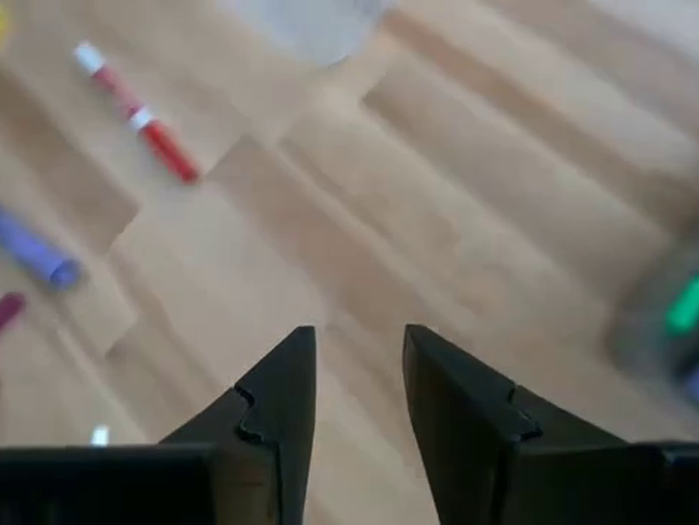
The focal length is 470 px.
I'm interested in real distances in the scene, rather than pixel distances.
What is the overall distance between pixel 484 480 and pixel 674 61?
0.26 m

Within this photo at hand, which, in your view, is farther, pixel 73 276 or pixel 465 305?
pixel 73 276

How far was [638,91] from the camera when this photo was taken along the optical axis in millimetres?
243

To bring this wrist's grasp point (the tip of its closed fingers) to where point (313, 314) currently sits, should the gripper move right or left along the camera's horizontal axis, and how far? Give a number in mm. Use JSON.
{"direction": "left", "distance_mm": 23}

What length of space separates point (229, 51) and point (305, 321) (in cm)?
17.8

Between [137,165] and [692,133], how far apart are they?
30.6 centimetres

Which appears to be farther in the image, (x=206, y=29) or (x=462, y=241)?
(x=206, y=29)

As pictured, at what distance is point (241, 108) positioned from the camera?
286mm

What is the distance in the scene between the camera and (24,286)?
0.30 meters

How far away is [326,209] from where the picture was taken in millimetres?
264

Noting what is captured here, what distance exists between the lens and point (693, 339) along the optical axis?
221 millimetres

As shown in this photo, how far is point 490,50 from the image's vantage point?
10.25 inches

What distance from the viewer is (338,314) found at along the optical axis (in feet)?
0.83

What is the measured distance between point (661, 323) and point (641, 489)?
22.1 centimetres

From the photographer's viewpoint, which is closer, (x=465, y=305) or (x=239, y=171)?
(x=465, y=305)

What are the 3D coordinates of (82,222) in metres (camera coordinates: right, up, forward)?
(-0.175, 0.026, 0.295)

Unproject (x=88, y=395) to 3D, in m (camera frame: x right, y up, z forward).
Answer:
(-0.159, -0.081, 0.275)

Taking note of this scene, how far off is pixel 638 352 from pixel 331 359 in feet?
0.48

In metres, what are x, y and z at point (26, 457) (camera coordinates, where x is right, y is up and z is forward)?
(-0.024, -0.015, 0.034)

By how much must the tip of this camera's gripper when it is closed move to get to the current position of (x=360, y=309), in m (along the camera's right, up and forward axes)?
(0.002, -0.007, 0.142)

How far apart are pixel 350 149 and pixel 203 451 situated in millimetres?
245

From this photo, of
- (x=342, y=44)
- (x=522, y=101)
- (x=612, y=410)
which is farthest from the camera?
(x=342, y=44)

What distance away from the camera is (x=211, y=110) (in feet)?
0.95

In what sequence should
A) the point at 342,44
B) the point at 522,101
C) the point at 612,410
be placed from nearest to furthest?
the point at 612,410 → the point at 522,101 → the point at 342,44

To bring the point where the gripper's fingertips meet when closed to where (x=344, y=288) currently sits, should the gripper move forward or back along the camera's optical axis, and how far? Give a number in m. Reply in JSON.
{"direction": "forward", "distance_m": 0.146}

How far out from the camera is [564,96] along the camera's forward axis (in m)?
0.25

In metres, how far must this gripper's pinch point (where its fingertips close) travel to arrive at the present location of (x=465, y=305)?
0.14
